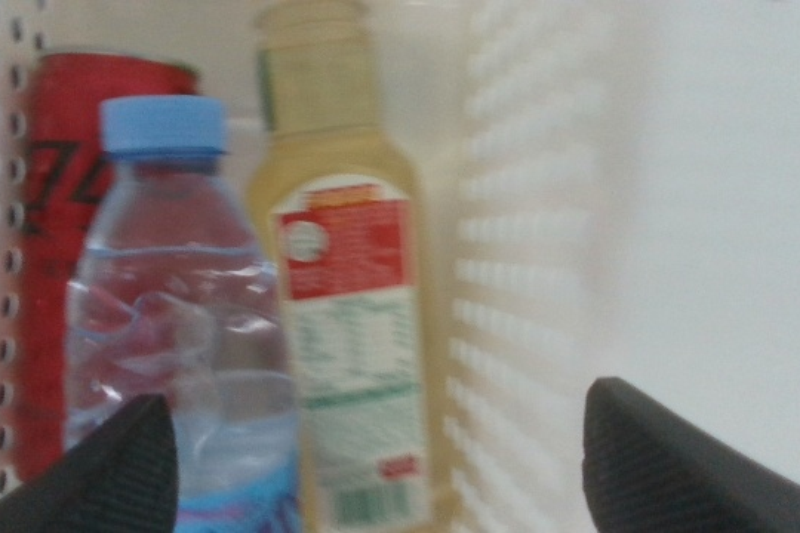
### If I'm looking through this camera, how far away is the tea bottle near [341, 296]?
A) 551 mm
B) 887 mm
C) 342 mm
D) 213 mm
D

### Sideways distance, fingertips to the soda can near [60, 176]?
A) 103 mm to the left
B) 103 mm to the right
A

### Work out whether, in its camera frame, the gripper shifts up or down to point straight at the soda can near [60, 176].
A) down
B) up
B

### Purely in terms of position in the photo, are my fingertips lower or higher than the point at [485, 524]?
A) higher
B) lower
A

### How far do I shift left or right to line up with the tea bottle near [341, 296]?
11 mm to the left

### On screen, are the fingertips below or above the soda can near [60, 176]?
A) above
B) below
B

